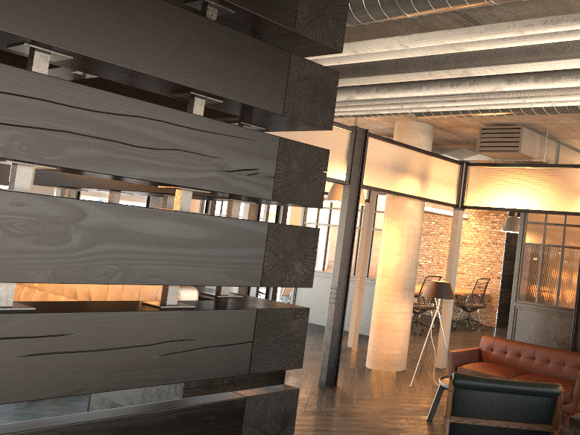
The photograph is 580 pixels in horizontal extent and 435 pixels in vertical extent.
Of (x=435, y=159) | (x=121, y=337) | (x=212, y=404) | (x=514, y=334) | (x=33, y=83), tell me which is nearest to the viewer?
(x=33, y=83)

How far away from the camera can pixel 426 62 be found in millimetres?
3961

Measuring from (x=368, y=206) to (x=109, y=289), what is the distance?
607cm

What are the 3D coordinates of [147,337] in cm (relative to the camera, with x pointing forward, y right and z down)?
(265, -50, 46)

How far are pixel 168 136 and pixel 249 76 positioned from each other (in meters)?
0.45

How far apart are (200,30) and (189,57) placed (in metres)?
0.12

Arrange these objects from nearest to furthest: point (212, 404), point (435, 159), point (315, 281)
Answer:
point (212, 404)
point (435, 159)
point (315, 281)

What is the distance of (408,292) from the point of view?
25.1ft

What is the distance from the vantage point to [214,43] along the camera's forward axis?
274 centimetres

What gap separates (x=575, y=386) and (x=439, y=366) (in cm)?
275

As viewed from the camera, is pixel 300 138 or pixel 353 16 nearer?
pixel 353 16

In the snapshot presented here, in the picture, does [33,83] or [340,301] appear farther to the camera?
[340,301]

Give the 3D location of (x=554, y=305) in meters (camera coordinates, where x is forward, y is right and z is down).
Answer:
(7.83, 3.45, 1.21)

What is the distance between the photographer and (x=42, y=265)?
2.42 m

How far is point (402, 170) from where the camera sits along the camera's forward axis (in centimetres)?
728

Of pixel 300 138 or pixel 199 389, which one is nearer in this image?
pixel 199 389

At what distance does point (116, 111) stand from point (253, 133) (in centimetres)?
55

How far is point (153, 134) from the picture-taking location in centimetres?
262

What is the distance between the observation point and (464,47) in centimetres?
350

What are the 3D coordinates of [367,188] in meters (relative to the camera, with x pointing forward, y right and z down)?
(6.88, 0.81, -0.31)

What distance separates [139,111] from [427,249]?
12.4 metres

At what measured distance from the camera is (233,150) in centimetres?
282

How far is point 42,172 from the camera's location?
476 cm
